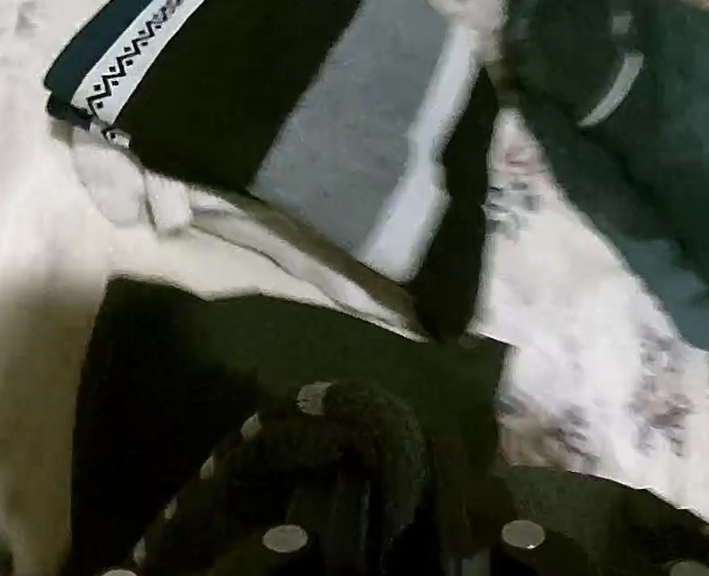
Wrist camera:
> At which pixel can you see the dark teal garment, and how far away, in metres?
(680, 147), 0.52 metres
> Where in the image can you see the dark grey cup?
I don't see the dark grey cup anywhere in the frame.
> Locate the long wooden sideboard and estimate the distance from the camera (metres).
I don't see any long wooden sideboard in this image.
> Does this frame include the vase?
no
